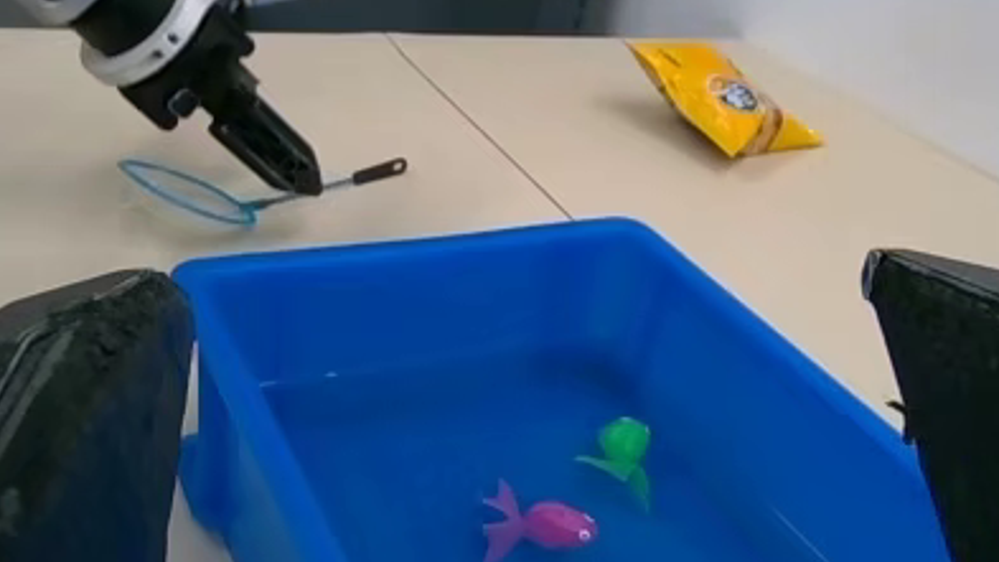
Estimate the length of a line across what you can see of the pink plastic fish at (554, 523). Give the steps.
Physical size ~ 3.2 cm
Edges: (496, 523), (593, 523)
Apparent size = 593 - 496 = 97 px
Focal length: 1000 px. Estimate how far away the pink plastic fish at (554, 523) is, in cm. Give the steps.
Distance = focal length * physical size / apparent size = 1000 * 3.2 / 97 = 33.0 cm
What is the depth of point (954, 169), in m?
0.769
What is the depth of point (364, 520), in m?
0.323
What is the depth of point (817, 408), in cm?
31.5
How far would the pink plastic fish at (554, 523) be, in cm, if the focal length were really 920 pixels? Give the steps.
Distance = focal length * physical size / apparent size = 920 * 3.2 / 97 = 30.4 cm
